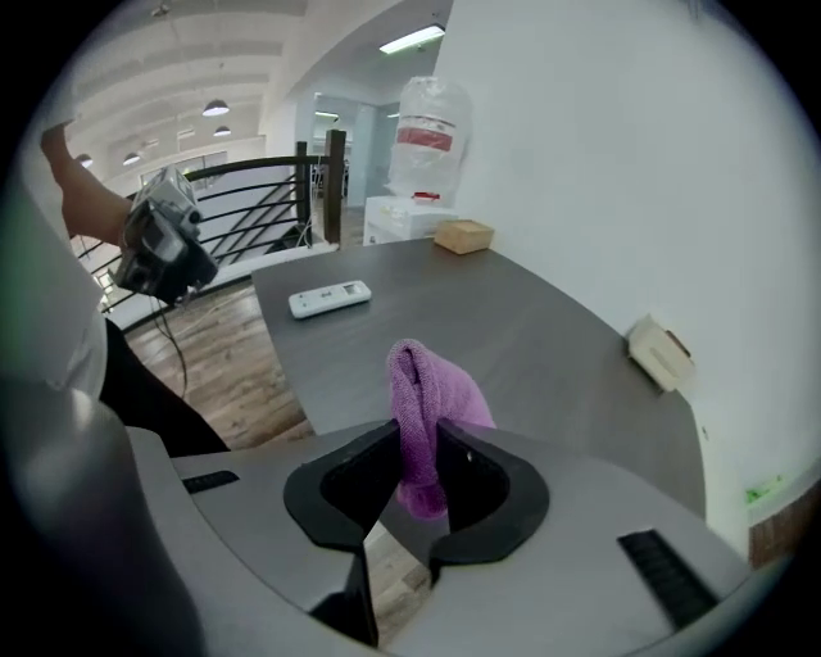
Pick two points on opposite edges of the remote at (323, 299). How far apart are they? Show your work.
Actual span ≈ 13.4 cm
Edge pixels: (290, 308), (369, 289)
Span in pixels = √((369 − 290)² + (308 − 289)²) = 81 px
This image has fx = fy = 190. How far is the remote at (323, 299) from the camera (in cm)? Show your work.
Depth = focal length × actual span ÷ span in pixels = 190 × 13.4 ÷ 81 = 31.4 cm
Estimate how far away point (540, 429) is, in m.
0.215
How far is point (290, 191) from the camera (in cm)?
225.1
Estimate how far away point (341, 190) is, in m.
1.723
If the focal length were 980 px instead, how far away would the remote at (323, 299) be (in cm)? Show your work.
Depth = focal length × actual span ÷ span in pixels = 980 × 13.4 ÷ 81 = 162.1 cm
